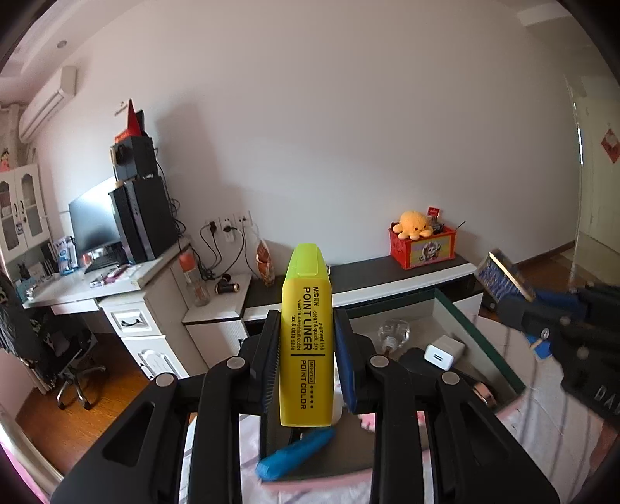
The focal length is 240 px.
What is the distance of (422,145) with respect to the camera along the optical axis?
110.4cm

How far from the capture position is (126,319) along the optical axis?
765 mm

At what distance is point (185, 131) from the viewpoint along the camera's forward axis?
101.7 cm

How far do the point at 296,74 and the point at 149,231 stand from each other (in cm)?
103.4

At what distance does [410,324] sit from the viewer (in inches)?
13.78

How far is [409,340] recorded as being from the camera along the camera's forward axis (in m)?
0.32

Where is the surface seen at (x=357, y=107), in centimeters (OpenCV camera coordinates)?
(27.2, -75.2, 103.1)

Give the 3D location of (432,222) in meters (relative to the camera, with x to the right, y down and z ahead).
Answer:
(0.710, -0.184, 1.186)

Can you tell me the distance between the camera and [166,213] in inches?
41.22

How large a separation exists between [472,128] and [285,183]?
1.23 m

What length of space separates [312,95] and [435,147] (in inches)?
28.95

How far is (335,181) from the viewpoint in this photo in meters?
1.16

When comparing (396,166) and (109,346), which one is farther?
(109,346)

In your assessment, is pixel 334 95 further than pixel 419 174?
No

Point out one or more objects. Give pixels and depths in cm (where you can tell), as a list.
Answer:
- low black-topped cabinet [372, 271]: 117.0 cm
- white desk [78, 289]

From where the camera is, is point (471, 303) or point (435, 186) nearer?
point (471, 303)

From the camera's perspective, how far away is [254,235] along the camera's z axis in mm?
1236

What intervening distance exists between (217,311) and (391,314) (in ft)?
2.82
